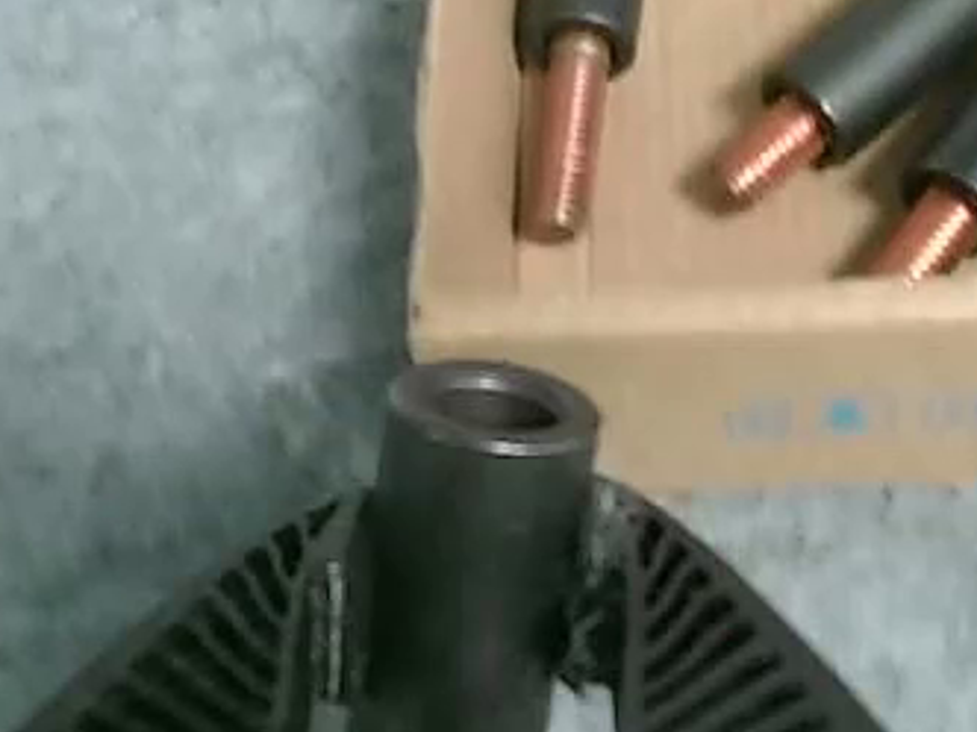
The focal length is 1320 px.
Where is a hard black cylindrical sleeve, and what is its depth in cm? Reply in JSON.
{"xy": [460, 639], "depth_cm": 11.7}
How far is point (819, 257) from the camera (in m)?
0.187
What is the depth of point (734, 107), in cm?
20.1
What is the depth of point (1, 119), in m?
0.227
